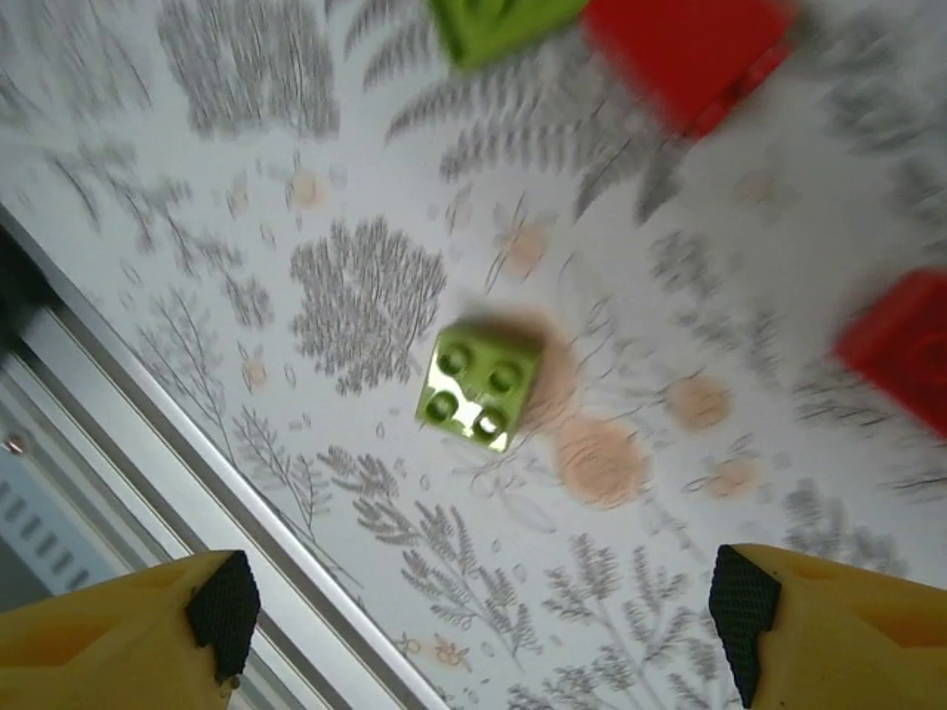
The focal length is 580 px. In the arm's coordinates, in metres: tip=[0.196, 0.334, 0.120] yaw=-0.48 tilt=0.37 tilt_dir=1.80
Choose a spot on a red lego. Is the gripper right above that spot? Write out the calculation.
Red lego: at (696, 55)
Where the gripper would land: (556, 410)
Error right in the picture ≈ 0.036 m
Error up in the picture ≈ 0.098 m
Picture right, in the arm's axes = (cos(yaw), sin(yaw)) = (cos(-0.48), sin(-0.48)) = (0.887, -0.462)
Picture up, in the arm's axes = (-sin(yaw), cos(yaw)) = (0.462, 0.887)
Move = error right × picture right + error up × picture up = 0.036 × (0.887, -0.462) + 0.098 × (0.462, 0.887) = (0.077, 0.070) m
Goal = tip + move = (0.196, 0.334) + (0.077, 0.070) = (0.273, 0.404) m
Distance to move = √(0.077² + 0.070²) = 0.104 m
Lined up (within 0.02 m)? 0.104 ≥ 0.02, so no
